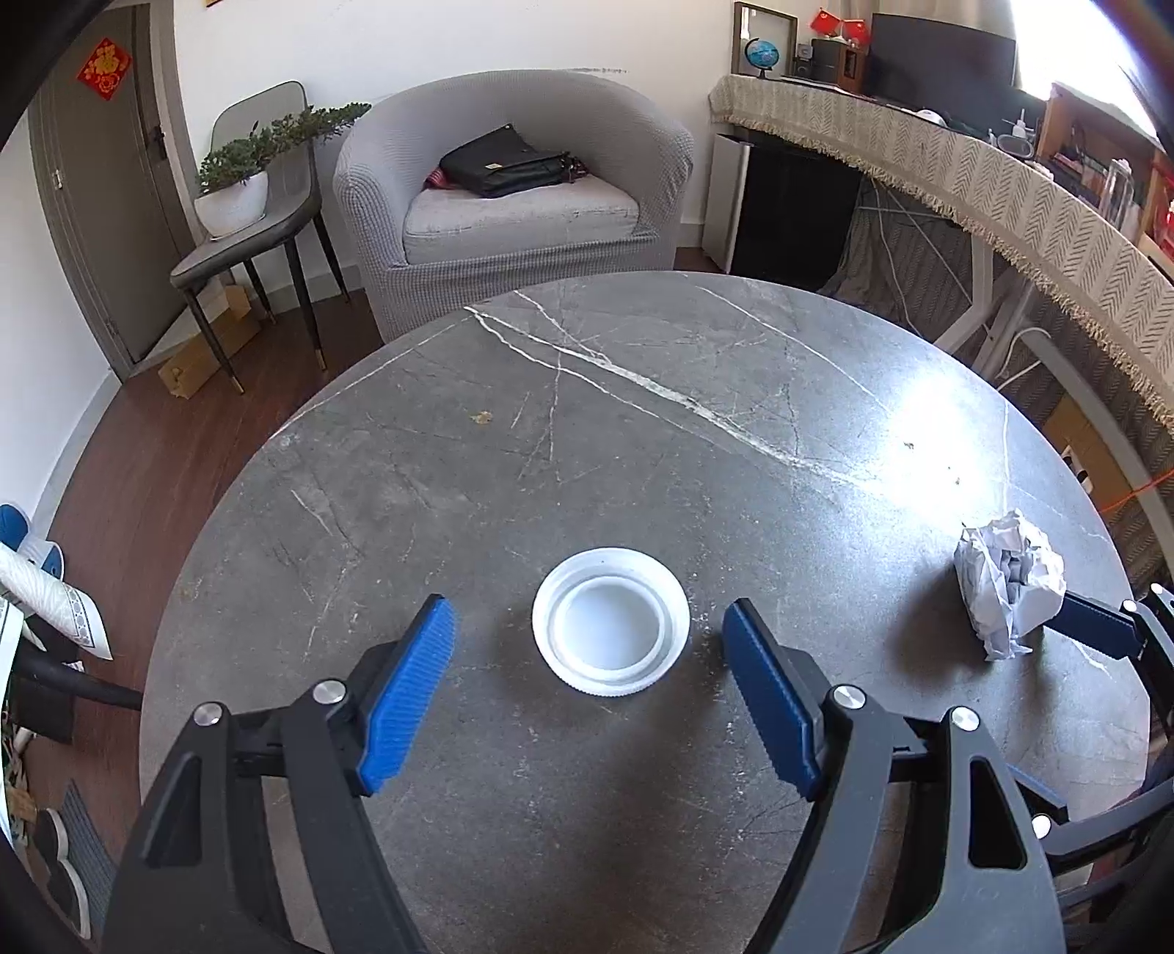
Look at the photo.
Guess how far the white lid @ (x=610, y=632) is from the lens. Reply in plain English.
Somewhere near 118 mm.
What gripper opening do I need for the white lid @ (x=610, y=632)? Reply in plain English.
Looks like 42 mm.
